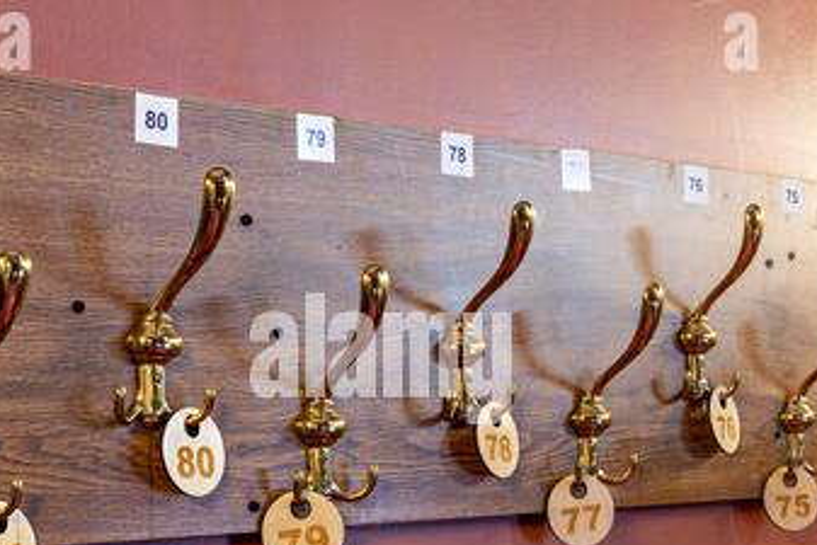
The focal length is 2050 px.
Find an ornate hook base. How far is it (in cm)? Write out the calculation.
Location: (149, 369)
Edge pixels: (144, 425), (158, 313)
Apparent size = sqrt((158 - 144)^2 + (425 - 313)^2) = 113 px
Real size: about 6.1 cm
Depth = focal length * real size / apparent size = 2050 * 6.1 / 113 = 110.7 cm
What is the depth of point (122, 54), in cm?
115.1
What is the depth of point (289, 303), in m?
1.18
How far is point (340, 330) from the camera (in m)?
1.20
